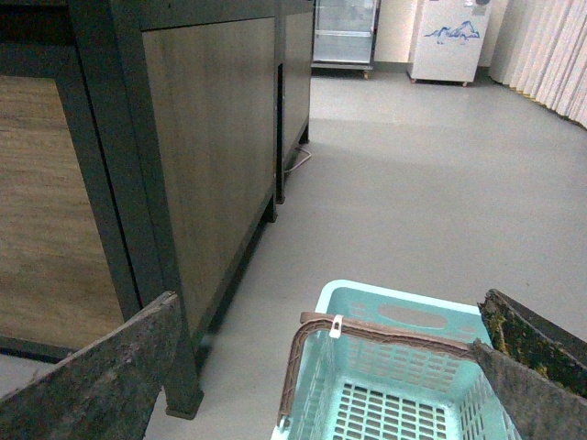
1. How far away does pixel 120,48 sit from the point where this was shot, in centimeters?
31.0 cm or so.
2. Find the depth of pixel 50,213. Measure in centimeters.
Depth: 43.4 cm.
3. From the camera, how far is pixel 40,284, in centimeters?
It's about 51.2 cm away.
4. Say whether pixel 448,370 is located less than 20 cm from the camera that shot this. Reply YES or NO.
NO
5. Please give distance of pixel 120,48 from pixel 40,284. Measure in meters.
Approximately 0.374 m.
